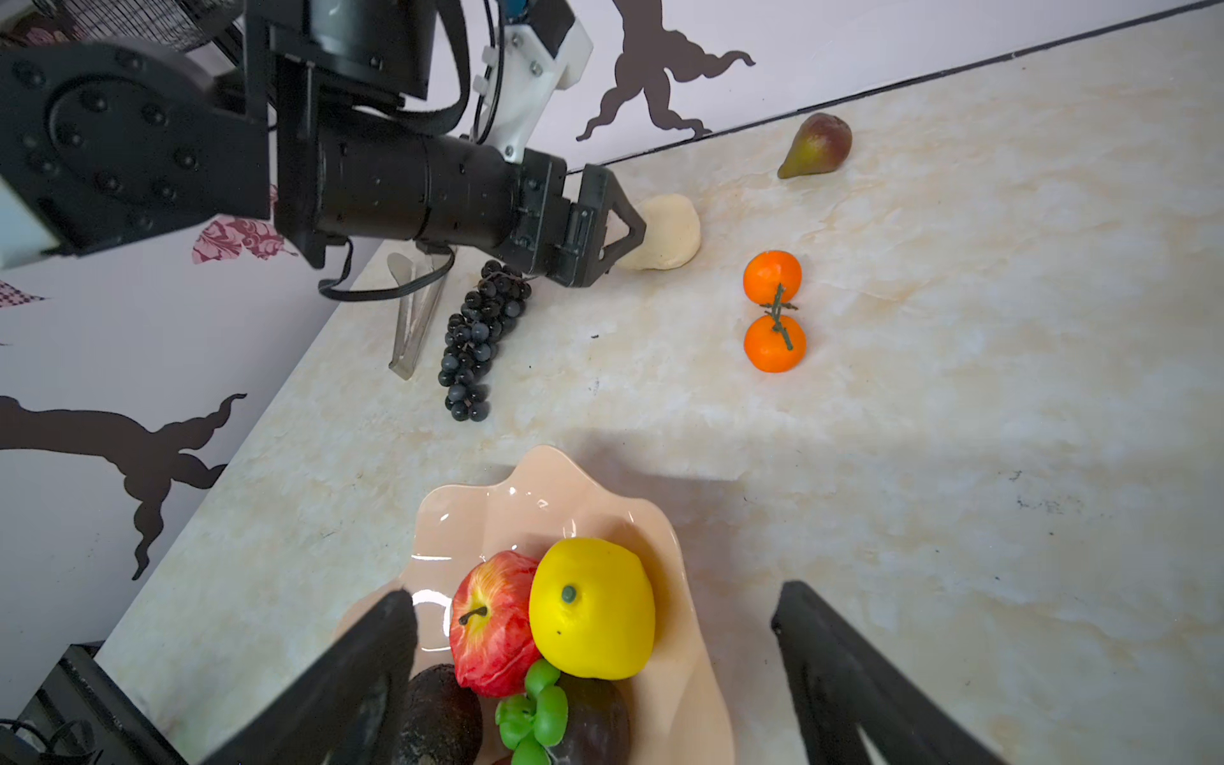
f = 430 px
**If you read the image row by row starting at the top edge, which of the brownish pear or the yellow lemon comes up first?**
the brownish pear

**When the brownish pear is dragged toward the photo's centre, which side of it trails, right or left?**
right

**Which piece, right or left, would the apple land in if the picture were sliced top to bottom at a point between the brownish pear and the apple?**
left

